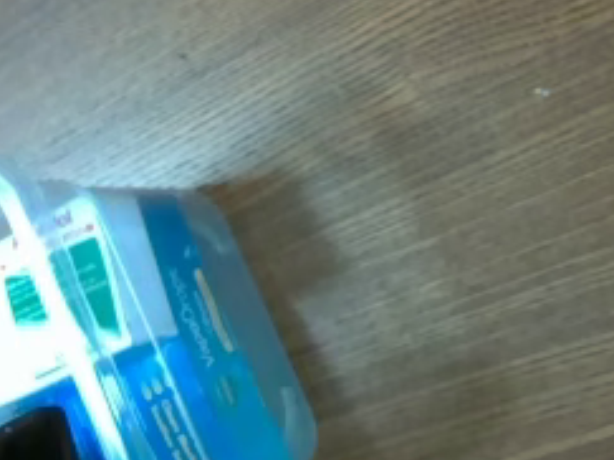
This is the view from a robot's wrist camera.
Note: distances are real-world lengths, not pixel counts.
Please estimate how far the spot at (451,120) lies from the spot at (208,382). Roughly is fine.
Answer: 11cm.
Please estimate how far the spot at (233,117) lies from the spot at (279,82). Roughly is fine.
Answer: 2cm.
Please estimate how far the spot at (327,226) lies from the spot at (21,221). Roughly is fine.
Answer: 11cm.
